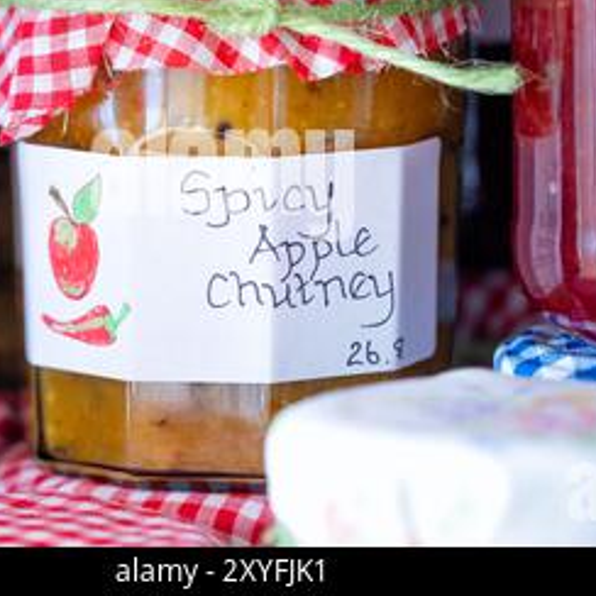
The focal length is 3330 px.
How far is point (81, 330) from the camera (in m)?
0.611
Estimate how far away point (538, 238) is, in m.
0.600
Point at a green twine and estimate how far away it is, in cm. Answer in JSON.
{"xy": [277, 18], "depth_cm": 57.9}
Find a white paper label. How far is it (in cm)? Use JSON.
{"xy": [228, 262], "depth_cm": 59.6}
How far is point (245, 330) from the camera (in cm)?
59.8
